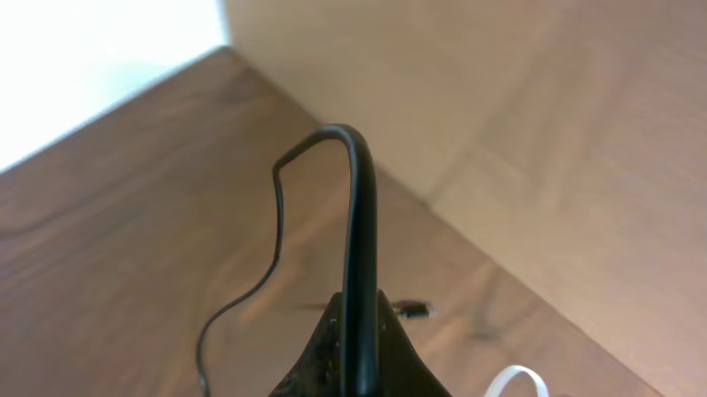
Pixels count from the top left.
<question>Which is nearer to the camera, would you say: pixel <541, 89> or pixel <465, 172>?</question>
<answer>Pixel <541, 89></answer>
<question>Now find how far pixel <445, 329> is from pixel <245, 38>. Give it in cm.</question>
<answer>48.5 cm</answer>
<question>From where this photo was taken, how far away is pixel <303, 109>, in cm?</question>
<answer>53.5 cm</answer>
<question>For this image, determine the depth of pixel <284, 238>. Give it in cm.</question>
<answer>44.3 cm</answer>
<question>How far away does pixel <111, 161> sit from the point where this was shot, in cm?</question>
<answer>45.8 cm</answer>
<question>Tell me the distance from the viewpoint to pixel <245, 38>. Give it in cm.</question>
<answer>52.7 cm</answer>
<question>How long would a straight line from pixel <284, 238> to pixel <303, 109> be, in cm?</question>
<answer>20.4 cm</answer>
